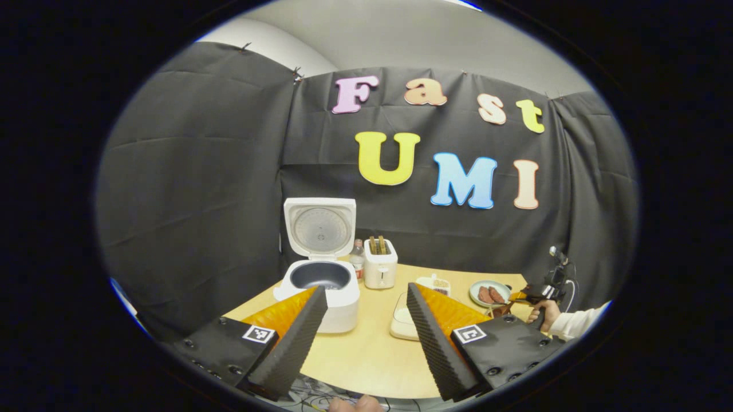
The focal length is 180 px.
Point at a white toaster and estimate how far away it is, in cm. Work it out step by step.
Location: (380, 268)
Edge pixels: (363, 262), (397, 262)
Apparent size = 397 − 363 = 34 px
Real size ≈ 14.3 cm
Distance from the camera = focal length × real size / apparent size = 180 × 14.3 / 34 = 75.7 cm
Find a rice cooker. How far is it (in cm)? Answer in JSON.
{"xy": [341, 304], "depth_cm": 41.0}
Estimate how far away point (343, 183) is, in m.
1.069
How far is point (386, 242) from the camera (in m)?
0.870
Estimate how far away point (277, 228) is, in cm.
112.9
